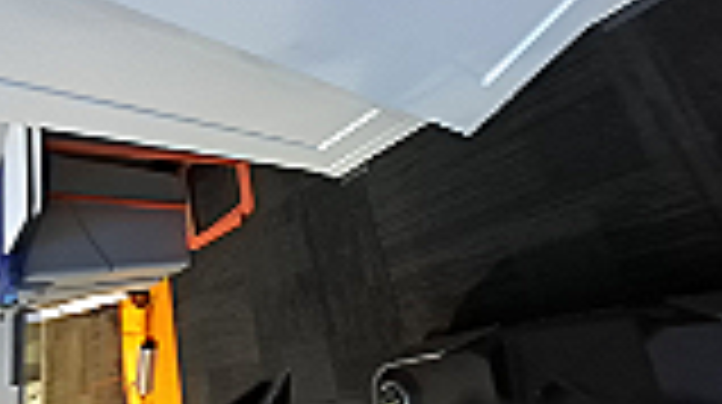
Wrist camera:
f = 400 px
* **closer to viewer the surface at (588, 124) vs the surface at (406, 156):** the surface at (588, 124)
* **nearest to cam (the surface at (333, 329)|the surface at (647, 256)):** the surface at (647, 256)
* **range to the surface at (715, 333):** 16.6 in
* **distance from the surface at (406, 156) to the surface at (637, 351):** 25.3 in
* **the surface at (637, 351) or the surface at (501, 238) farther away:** the surface at (501, 238)
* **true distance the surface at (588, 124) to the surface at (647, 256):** 10.0 in
